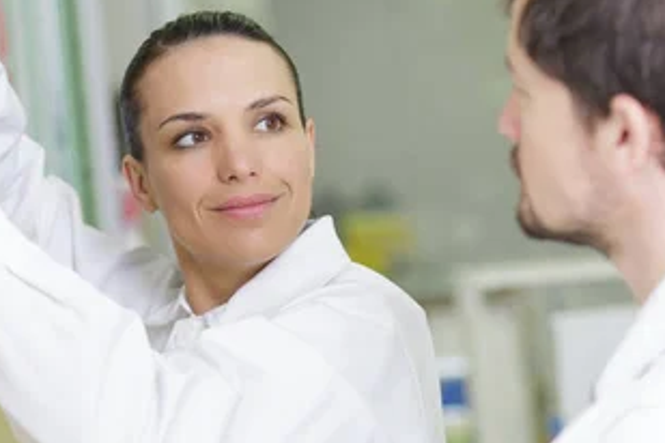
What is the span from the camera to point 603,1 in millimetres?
984

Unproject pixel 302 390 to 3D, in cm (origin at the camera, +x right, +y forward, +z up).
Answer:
(-2, 125, -14)

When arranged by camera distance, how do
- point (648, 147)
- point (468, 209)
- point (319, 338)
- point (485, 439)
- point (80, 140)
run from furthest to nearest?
1. point (468, 209)
2. point (485, 439)
3. point (80, 140)
4. point (319, 338)
5. point (648, 147)

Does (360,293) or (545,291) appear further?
(545,291)

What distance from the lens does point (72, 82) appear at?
3.09 meters

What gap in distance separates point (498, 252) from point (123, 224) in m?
3.91

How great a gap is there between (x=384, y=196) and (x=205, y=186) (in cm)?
596

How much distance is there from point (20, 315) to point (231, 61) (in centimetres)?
37

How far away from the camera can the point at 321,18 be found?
24.6ft

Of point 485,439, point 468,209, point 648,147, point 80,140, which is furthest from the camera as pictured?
point 468,209

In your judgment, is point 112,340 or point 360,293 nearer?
point 112,340

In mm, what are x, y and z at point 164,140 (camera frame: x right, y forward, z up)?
(-154, 1434, 74)

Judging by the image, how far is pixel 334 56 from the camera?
746 cm

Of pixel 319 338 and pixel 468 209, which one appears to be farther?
pixel 468 209

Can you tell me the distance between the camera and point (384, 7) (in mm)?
7465

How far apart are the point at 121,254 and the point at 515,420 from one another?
8.32 feet

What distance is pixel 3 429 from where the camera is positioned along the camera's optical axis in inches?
71.8

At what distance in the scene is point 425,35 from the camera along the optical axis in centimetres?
741

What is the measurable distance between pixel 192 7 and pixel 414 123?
175 cm

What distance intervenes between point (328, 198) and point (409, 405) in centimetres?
593

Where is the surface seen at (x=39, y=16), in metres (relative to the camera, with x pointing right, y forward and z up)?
(-0.53, 2.81, 0.37)

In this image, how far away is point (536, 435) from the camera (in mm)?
4122

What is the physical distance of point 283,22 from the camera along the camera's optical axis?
24.7ft
